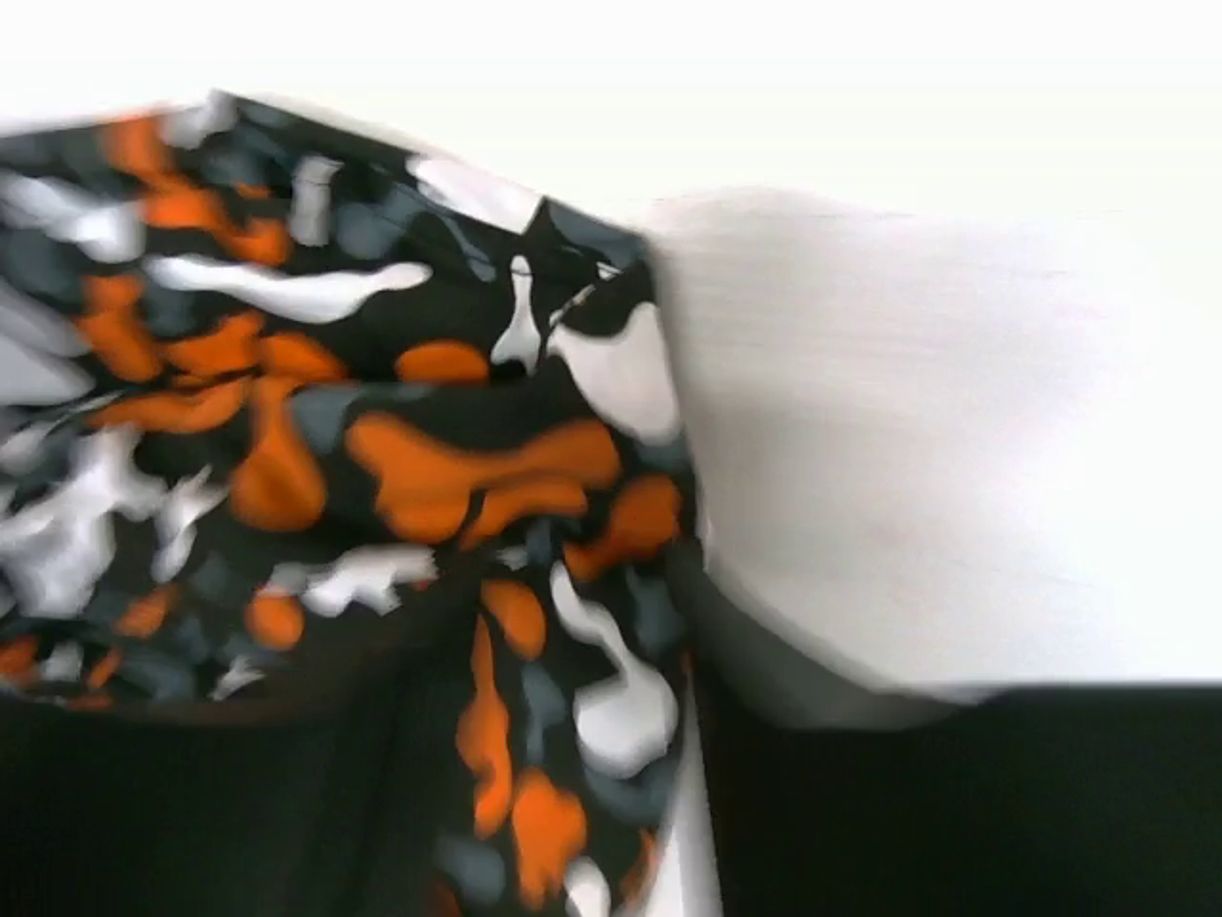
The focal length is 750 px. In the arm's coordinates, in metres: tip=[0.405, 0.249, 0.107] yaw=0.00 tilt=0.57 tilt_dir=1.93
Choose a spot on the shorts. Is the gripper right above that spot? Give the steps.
Shorts: pixel (344, 440)
Spot straight below the gripper: (624, 477)
Gap right in the picture ~ -0.069 m
Gap up in the picture ~ 0.008 m
Picture right, in the arm's axes = (cos(yaw), sin(yaw)) = (cos(0.00), sin(0.00)) = (1.000, 0.000)
Picture up, in the arm's axes = (-sin(yaw), cos(yaw)) = (0.000, 1.000)
Move = gap right * picture right + gap up * picture up = -0.069 * (1.000, 0.000) + 0.008 * (0.000, 1.000) = (-0.069, 0.008) m
Target = tip + move = (0.405, 0.249) + (-0.069, 0.008) = (0.336, 0.257) m
Length of the move = sqrt((-0.069)**2 + 0.008**2) = 0.069 m
Lined up (within 0.02 m)? 0.069 >= 0.02, so no
